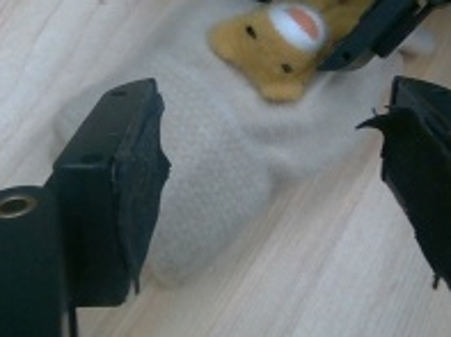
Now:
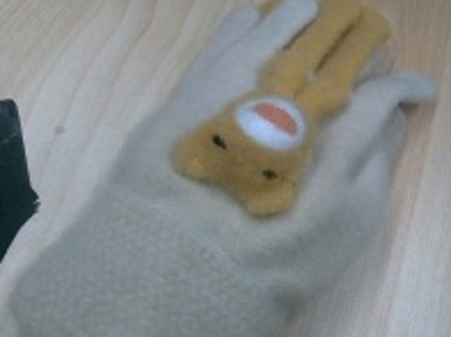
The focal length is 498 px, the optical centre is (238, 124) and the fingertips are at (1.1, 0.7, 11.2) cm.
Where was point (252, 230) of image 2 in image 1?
[262, 110]
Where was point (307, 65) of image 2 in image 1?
out of view
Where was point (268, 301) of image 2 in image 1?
[263, 169]
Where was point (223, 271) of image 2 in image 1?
[233, 135]
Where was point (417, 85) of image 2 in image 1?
[421, 39]
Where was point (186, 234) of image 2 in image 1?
[209, 99]
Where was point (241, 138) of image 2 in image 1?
[271, 32]
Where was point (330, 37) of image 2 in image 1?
out of view
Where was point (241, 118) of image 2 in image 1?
[274, 15]
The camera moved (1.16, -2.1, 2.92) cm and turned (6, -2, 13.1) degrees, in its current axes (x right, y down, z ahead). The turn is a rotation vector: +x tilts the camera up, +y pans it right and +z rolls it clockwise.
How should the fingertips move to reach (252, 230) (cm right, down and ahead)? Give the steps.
Same point in image 1: (262, 110)
Lens distortion: small
With the camera's turn undone = (262, 110) rotated by (-6, 2, -13.1) degrees = (282, 155)
Parallax in y = 155 - 230 = -75 px
Pixels from centre = 155 - 124 = 31 px
Depth = (focal length × move down - pixels from centre × move ahead) / parallax = (498 × (-2.1) - 31 × 2.92) / (-75) = (-1045.8 - 90.52) / (-75) = -1136.32 / (-75) = 15.2 cm
Right of the camera = (x - centre x) × depth / focal length = (252 - 238) × 15.2 / 498 = 0.4 cm
Down from the camera = (y - centre y) × depth / focal length = (230 - 124) × 15.2 / 498 = 3.2 cm
From the fingertips = (right, down, depth) - fingertips = (0.4, 3.2, 15.2) - (1.1, 0.7, 11.2) = (-0.7, 2.5, 4.0) cm
Would closing now pinch that exact spot? no
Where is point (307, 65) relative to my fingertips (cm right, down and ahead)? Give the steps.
Same point in image 1: out of view, so can't triangulate
Depth ≈ 19.3 cm
Right of the camera = (x - centre x) × depth / focal length = (307 - 238) × 19.3 / 498 = 2.7 cm
Down from the camera = (y - centre y) × depth / focal length = (65 - 124) × 19.3 / 498 = -2.3 cm
From the fingertips = (right, down, depth) - fingertips = (2.7, -2.3, 19.3) - (1.1, 0.7, 11.2) = (1.6, -3.0, 8.1) cm
Would closing now pinch that exact spot? no
